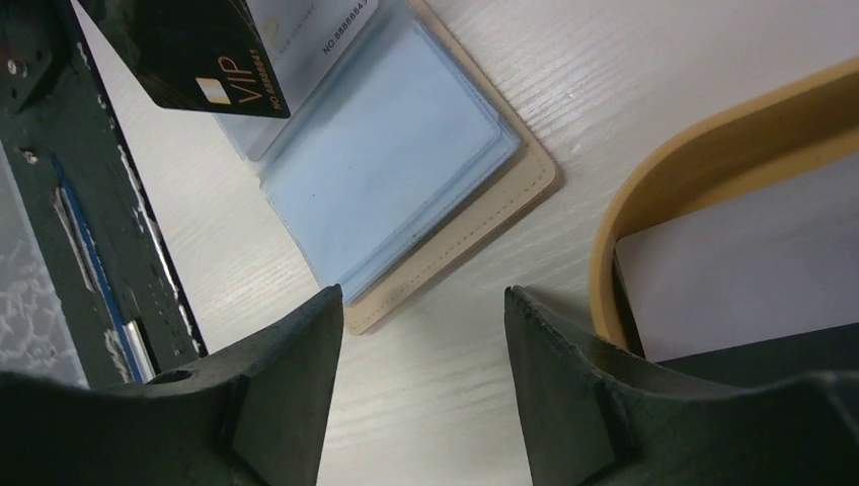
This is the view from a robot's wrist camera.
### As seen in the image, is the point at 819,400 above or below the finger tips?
below

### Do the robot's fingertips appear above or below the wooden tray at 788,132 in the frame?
below

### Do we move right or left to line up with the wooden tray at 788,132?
right

